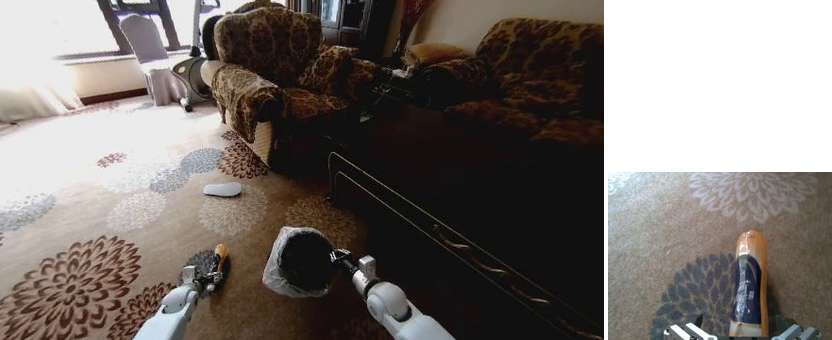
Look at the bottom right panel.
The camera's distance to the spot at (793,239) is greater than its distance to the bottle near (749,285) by 140 mm.
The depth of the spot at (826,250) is 361 mm.
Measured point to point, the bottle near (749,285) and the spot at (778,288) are 107 mm apart.
